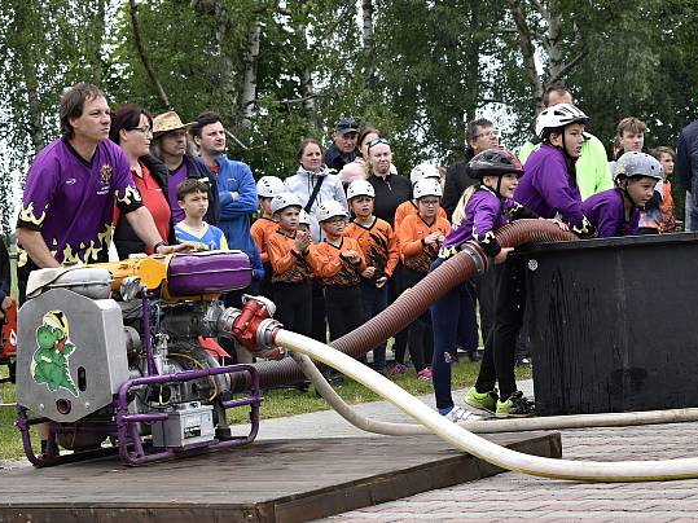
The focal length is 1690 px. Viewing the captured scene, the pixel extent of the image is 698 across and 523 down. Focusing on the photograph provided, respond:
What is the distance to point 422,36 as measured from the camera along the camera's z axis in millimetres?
42650

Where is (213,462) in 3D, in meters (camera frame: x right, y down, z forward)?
(-0.62, 0.92, 7.74)

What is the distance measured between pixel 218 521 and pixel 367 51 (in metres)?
34.6

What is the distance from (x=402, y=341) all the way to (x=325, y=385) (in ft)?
23.4

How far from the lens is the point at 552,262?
34.3ft

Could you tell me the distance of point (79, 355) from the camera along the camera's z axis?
7.74 metres

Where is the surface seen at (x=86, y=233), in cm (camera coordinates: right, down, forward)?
(-137, -15, 882)

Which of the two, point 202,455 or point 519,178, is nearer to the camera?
point 202,455

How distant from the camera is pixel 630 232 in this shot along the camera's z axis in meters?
11.3

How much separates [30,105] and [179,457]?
94.5 feet

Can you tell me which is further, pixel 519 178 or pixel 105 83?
pixel 105 83

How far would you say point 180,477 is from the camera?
7233 millimetres

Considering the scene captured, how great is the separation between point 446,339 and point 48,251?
3.42 m

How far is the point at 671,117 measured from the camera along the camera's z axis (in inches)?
1750

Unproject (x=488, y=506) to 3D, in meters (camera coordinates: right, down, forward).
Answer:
(0.55, 0.96, 6.61)

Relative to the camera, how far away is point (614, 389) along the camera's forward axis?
10190mm

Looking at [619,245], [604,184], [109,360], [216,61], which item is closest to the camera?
[109,360]

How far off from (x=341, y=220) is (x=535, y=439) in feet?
25.1

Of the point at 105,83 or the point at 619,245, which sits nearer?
the point at 619,245

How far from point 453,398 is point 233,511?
657 centimetres

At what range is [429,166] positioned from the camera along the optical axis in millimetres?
15771

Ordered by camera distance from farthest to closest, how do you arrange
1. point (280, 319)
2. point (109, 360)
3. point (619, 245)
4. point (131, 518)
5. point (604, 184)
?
point (280, 319) → point (604, 184) → point (619, 245) → point (109, 360) → point (131, 518)

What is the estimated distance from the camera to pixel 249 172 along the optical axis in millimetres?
14847
